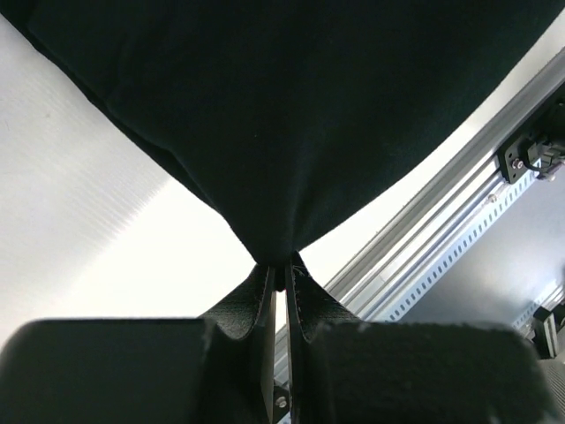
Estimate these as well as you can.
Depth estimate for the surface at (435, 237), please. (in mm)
457

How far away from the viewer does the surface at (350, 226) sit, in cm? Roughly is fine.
38

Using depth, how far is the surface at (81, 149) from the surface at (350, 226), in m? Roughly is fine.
0.26

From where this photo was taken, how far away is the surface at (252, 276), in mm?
111

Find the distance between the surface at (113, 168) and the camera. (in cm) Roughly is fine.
25

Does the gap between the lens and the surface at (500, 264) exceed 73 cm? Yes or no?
no

